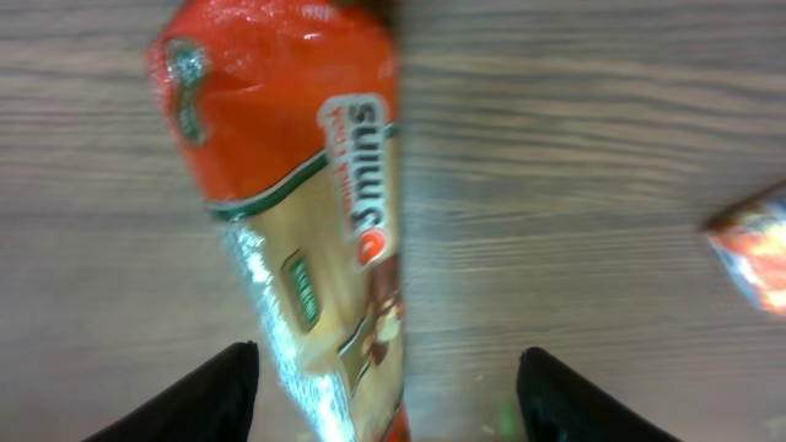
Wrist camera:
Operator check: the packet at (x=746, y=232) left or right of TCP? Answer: right
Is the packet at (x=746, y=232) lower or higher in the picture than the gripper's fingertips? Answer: higher
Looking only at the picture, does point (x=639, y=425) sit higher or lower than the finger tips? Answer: lower
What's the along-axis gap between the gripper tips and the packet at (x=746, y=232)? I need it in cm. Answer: 9.5
